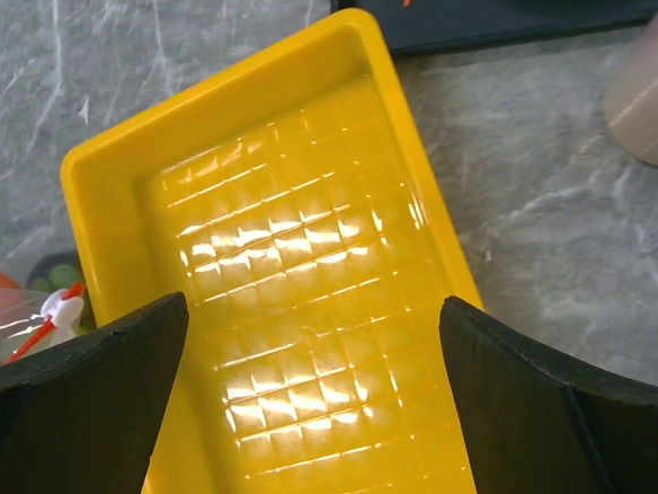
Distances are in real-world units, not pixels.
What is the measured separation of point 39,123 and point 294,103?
10.18 inches

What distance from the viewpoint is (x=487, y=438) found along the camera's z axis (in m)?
0.105

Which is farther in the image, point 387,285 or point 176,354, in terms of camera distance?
point 387,285

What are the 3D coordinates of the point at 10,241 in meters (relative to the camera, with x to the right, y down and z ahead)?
(-0.301, -0.005, 0.412)

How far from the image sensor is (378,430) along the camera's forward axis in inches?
12.12

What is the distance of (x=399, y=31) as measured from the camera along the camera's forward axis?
0.320 meters

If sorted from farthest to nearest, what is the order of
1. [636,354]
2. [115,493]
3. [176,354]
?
[636,354] > [176,354] > [115,493]

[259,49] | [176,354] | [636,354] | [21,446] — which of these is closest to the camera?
[21,446]

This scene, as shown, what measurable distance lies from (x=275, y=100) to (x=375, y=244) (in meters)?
0.127

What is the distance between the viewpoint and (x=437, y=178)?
30.9 centimetres

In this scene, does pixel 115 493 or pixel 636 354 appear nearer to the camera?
pixel 115 493

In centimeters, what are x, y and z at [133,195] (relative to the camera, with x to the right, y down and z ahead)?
(-16.5, -4.3, 37.2)

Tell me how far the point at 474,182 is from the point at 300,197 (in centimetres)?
12.5

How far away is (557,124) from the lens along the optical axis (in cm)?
29.1

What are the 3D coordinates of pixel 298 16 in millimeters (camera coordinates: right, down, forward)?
(-24, -181, 347)

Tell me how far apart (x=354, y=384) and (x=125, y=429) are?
225 millimetres

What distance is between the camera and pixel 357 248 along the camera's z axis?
320mm

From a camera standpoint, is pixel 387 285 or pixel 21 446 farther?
pixel 387 285

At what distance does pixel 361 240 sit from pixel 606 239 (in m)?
0.158

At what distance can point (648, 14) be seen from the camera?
27.2 cm

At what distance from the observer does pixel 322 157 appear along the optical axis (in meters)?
0.331

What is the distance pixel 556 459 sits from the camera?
0.241ft

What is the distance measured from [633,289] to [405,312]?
0.142 meters
